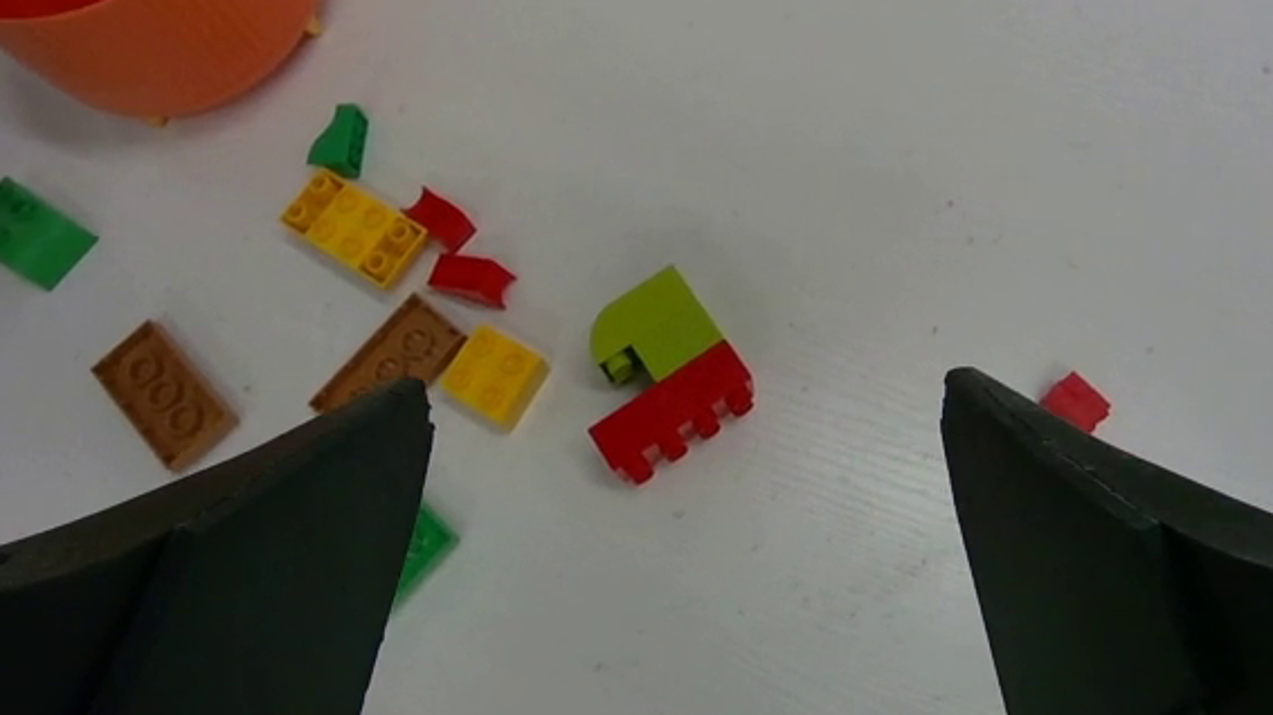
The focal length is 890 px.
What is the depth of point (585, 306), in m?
0.386
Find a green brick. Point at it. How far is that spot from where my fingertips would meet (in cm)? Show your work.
Where the fingertips would meet: at (684, 393), depth ≈ 14.9 cm
Green brick: at (39, 243), depth ≈ 39.7 cm
Ahead = object depth - fingertip depth = 39.7 - 14.9 = 24.8 cm
Right of the fingertips ≈ -30.1 cm
Down from the fingertips ≈ -3.5 cm
Straight-line distance = sqrt(ahead^2 + right^2 + down^2) = sqrt(24.8^2 + (-30.1)^2 + (-3.5)^2) = 39.2 cm
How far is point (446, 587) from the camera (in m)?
0.347
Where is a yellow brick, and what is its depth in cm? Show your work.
Position in the image: (493, 374)
Edge pixels: (457, 353), (532, 399)
Apparent size = sqrt((532 - 457)^2 + (399 - 353)^2) = 88 px
Real size ≈ 3.6 cm
Distance from the camera = focal length * real size / apparent size = 890 * 3.6 / 88 = 36.4 cm
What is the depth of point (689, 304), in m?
0.351
